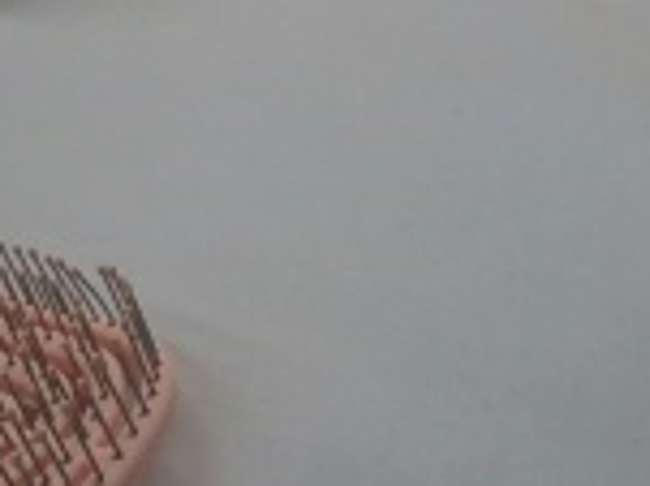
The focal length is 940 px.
> Please compare point <475, 105> and point <27, 66> and say which is nearer to the camera.
point <475, 105>
> Give me the depth of point <294, 260>. Measure in mm.
214 millimetres
> What's the spatial distance between point <393, 92> and point <71, 376>, in mm?
122 millimetres
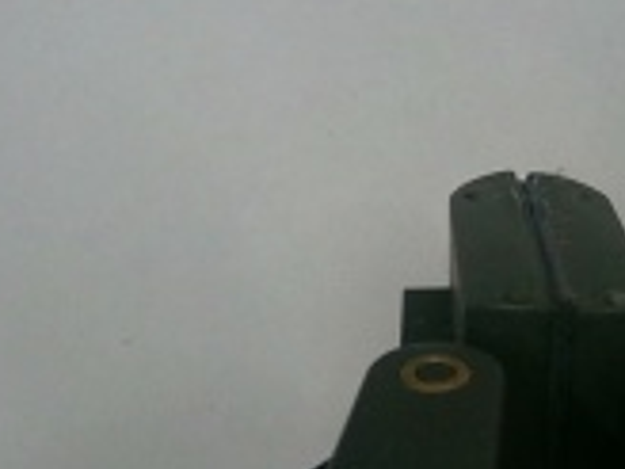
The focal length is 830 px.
> Give me the depth of point <623, 127>. Measure in mm.
140 millimetres
> What's the spatial distance between point <367, 43> and point <40, 425>, in mm?
87 millimetres
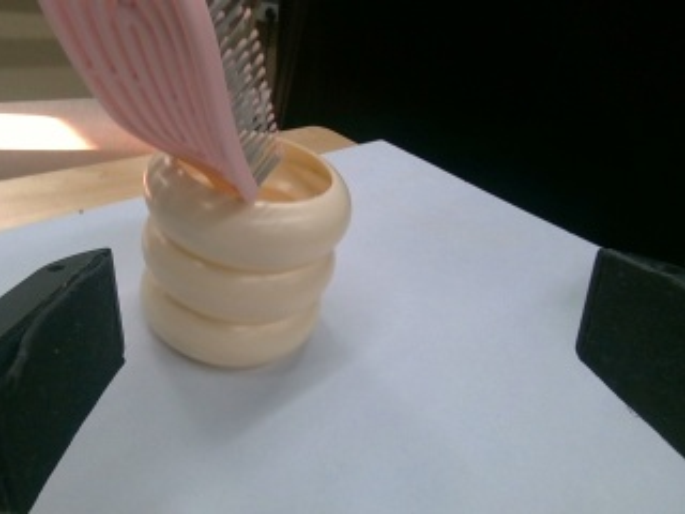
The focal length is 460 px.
> Give me the depth of point <651, 467>. Measure in mm.
269 millimetres
> What's the spatial distance between point <651, 467> and point <407, 260>, in mm?
196 millimetres
